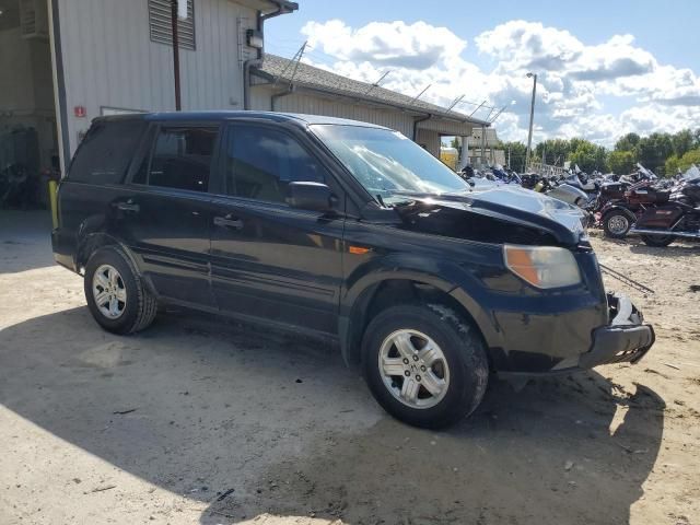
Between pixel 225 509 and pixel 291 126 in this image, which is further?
pixel 291 126

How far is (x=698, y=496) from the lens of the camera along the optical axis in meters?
2.82

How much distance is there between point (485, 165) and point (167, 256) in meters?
22.8

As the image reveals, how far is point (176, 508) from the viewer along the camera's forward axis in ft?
8.77

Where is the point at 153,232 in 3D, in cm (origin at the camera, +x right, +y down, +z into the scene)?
(-156, -24, 455)

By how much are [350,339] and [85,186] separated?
2.94 m

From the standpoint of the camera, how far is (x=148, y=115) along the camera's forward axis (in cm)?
484

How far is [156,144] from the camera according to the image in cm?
468

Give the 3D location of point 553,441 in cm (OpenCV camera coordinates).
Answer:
(118, 104, 333)

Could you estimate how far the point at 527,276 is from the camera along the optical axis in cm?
307

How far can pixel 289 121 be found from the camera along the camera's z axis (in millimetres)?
3965

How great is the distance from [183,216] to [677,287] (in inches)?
247

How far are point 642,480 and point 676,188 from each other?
32.6ft

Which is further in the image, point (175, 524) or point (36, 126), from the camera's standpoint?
point (36, 126)

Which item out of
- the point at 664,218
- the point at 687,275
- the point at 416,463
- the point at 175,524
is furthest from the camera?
the point at 664,218

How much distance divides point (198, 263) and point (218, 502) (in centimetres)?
201

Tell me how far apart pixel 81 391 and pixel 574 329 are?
10.5 feet

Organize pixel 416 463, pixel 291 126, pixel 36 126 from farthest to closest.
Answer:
1. pixel 36 126
2. pixel 291 126
3. pixel 416 463

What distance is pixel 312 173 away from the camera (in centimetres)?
379

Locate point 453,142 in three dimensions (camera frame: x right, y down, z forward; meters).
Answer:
(7.97, -9.24, 44.19)

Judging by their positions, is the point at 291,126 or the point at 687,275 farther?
the point at 687,275

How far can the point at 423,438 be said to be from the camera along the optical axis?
3.32 metres

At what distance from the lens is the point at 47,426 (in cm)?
343
